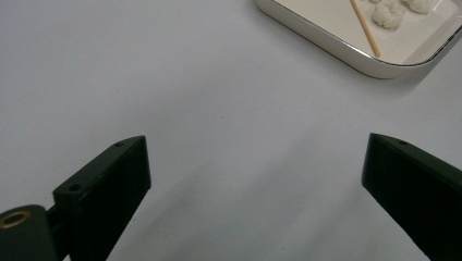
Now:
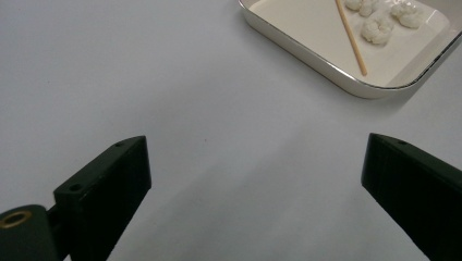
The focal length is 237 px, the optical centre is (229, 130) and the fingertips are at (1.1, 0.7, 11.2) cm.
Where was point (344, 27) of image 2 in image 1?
[355, 12]
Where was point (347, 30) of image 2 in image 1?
[359, 15]
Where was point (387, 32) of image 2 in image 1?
[399, 15]
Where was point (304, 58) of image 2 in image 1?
[318, 39]
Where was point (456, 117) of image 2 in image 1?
out of view
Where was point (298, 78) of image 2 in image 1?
[311, 60]
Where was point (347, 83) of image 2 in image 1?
[361, 62]
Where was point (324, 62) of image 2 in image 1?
[339, 42]
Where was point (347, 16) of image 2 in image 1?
[357, 2]
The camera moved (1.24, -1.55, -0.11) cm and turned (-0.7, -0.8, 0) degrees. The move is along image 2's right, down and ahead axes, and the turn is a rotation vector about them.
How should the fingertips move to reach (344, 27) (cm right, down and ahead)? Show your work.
Match in image 1: (355, 12)
Lens distortion: small
Without the rotation = (355, 12) rotated by (0.7, 0.8, 0) degrees = (360, 7)
Parallax in y = 7 - 27 = -20 px
Pixels from centre = 7 - 130 = -123 px
Depth = (focal length · move down - pixels from centre · move ahead) / parallax = (237 · (-1.55) - (-123) · (-0.11)) / (-20) = (-367.35 - 13.53) / (-20) = -380.88 / (-20) = 19.0 cm
Right of the camera = (x - centre x) · depth / focal length = (344 - 229) · 19.0 / 237 = 9.2 cm
Down from the camera = (y - centre y) · depth / focal length = (27 - 130) · 19.0 / 237 = -8.3 cm
Offset = (right, down, depth) - fingertips = (9.2, -8.3, 19.0) - (1.1, 0.7, 11.2) = (8.1, -9.0, 7.8) cm
Would the fingertips close on that exact spot? no
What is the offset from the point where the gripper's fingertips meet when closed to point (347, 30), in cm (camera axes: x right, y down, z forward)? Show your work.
Match in image 1: (359, 15)
Lens distortion: small
Without the rotation = (359, 15) rotated by (0.7, 0.8, 0) degrees = (364, 10)
Parallax in y = 10 - 30 = -20 px
Pixels from centre = 10 - 130 = -120 px
Depth = (focal length · move down - pixels from centre · move ahead) / parallax = (237 · (-1.55) - (-120) · (-0.11)) / (-20) = (-367.35 - 13.2) / (-20) = -380.55 / (-20) = 19.0 cm
Right of the camera ≈ 9.6 cm
Down from the camera ≈ -8.1 cm
Offset = (right, down, depth) - fingertips = (9.6, -8.1, 19.0) - (1.1, 0.7, 11.2) = (8.5, -8.8, 7.8) cm
Would the fingertips close on that exact spot? no
